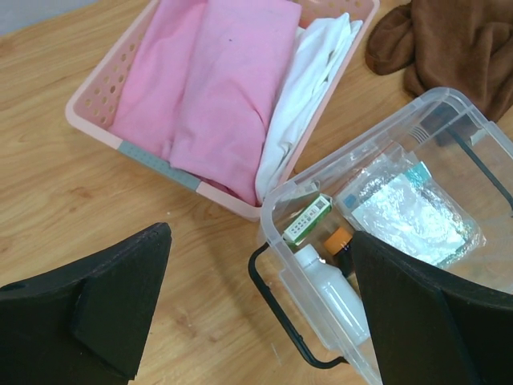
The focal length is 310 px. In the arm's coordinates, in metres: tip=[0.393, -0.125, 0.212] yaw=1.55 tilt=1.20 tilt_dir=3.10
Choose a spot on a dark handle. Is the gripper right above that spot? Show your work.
Dark handle: pixel (294, 336)
Where the gripper would land: (253, 264)
Gap right in the picture ≈ 0.035 m
Gap up in the picture ≈ -0.056 m
Picture right, in the arm's axes = (cos(yaw), sin(yaw)) = (cos(1.55), sin(1.55)) = (0.021, 1.000)
Picture up, in the arm's axes = (-sin(yaw), cos(yaw)) = (-1.000, 0.021)
Move = gap right × picture right + gap up × picture up = 0.035 × (0.021, 1.000) + (-0.056) × (-1.000, 0.021) = (0.057, 0.034) m
Goal = tip + move = (0.393, -0.125) + (0.057, 0.034) = (0.450, -0.091) m
Length of the move = √(0.057² + 0.034²) = 0.066 m
Lined up (within 0.02 m)? 0.066 ≥ 0.02, so no
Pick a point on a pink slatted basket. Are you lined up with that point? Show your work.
Pink slatted basket: pixel (91, 107)
Where the gripper would land: (253, 264)
Gap right in the picture ≈ -0.163 m
Gap up in the picture ≈ 0.145 m
Picture right, in the arm's axes = (cos(yaw), sin(yaw)) = (cos(1.55), sin(1.55)) = (0.021, 1.000)
Picture up, in the arm's axes = (-sin(yaw), cos(yaw)) = (-1.000, 0.021)
Move = gap right × picture right + gap up × picture up = -0.163 × (0.021, 1.000) + 0.145 × (-1.000, 0.021) = (-0.148, -0.160) m
Goal = tip + move = (0.393, -0.125) + (-0.148, -0.160) = (0.245, -0.285) m
Length of the move = √((-0.148)² + (-0.160)²) = 0.218 m
Lined up (within 0.02 m)? 0.218 ≥ 0.02, so no
